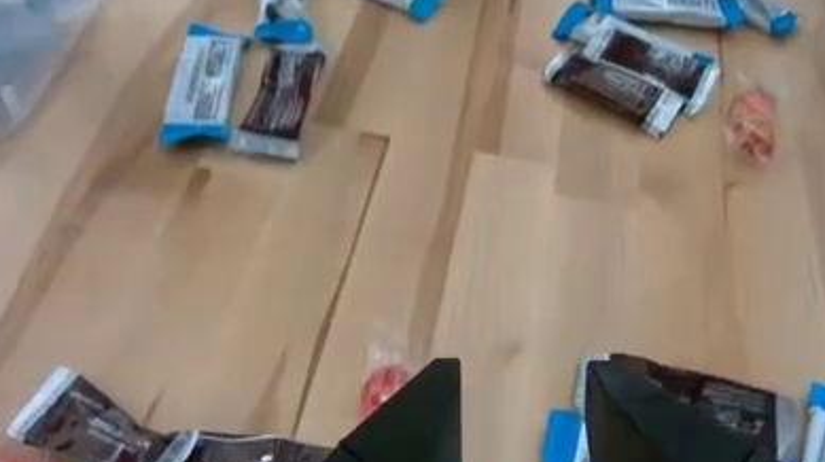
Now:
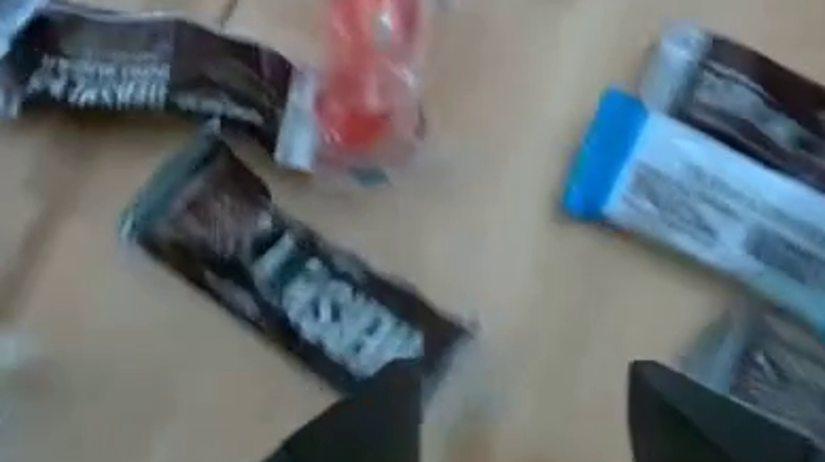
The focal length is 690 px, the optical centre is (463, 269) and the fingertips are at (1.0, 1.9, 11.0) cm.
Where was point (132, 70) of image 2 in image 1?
out of view
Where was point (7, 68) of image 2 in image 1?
out of view
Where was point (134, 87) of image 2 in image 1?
out of view
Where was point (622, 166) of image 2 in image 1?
[573, 461]
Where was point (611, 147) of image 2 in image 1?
[563, 449]
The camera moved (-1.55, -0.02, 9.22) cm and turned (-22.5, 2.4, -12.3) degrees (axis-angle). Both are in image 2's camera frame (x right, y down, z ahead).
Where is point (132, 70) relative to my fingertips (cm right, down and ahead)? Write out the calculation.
In image 1: out of view, so can't triangulate
Depth by eye ≈ 14.6 cm
Right of the camera = (x - centre x) * depth / focal length = (132 - 463) * 14.6 / 690 = -7.0 cm
Down from the camera = (y - centre y) * depth / focal length = (70 - 269) * 14.6 / 690 = -4.2 cm
Offset = (right, down, depth) - fingertips = (-7.0, -4.2, 14.6) - (1.0, 1.9, 11.0) = (-8.0, -6.1, 3.6) cm
Would closing now pinch that exact spot? no
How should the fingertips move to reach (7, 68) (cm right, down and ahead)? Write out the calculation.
In image 1: out of view, so can't triangulate
Depth by eye ≈ 14.0 cm
Right of the camera = (x - centre x) * depth / focal length = (7 - 463) * 14.0 / 690 = -9.3 cm
Down from the camera = (y - centre y) * depth / focal length = (68 - 269) * 14.0 / 690 = -4.1 cm
Offset = (right, down, depth) - fingertips = (-9.3, -4.1, 14.0) - (1.0, 1.9, 11.0) = (-10.3, -6.0, 3.0) cm
Would closing now pinch that exact spot? no
